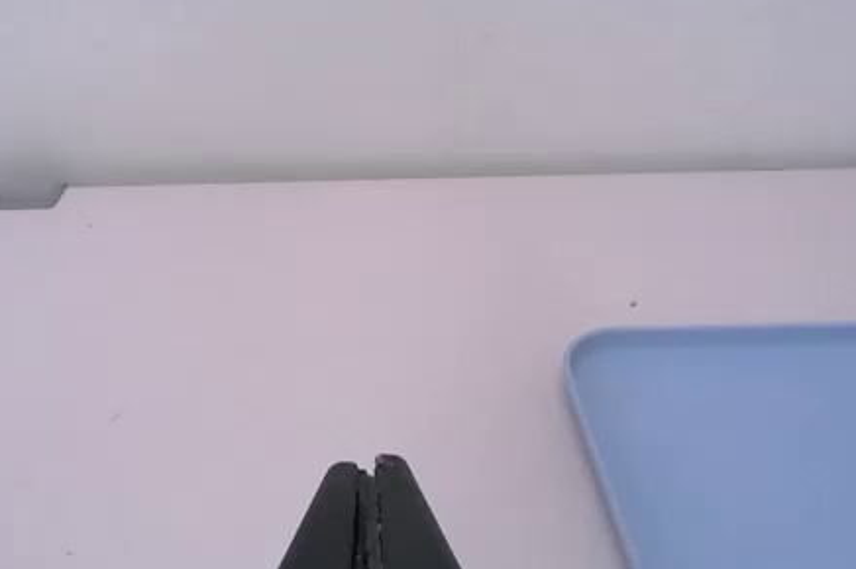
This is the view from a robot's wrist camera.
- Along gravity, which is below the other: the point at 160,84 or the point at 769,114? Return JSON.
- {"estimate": "point at 769,114"}
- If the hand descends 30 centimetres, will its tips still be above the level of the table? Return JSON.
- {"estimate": false}
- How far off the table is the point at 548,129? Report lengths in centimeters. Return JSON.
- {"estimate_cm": 2.6}
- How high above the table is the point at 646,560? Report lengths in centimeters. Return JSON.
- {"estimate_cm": 0.0}
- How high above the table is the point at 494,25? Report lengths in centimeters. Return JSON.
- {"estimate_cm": 10.8}
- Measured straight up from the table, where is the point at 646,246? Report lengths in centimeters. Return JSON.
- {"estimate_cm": 0.0}
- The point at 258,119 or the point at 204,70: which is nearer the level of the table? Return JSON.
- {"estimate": "point at 258,119"}
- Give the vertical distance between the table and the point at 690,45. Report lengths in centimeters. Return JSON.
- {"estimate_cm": 9.1}
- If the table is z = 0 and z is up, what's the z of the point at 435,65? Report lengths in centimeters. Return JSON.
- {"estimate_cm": 7.9}
